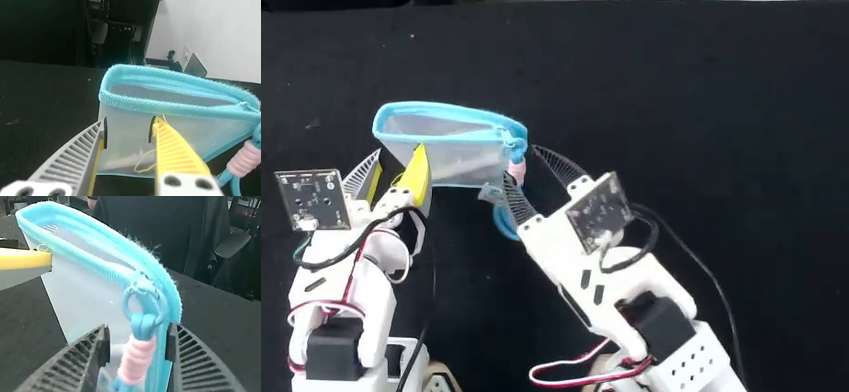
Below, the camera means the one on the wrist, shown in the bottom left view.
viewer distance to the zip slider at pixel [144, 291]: 13.7 cm.
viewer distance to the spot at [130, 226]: 78.7 cm.
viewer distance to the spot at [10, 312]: 38.3 cm.
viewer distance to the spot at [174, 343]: 12.0 cm.
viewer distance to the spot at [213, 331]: 38.2 cm.
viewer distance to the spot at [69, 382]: 9.3 cm.
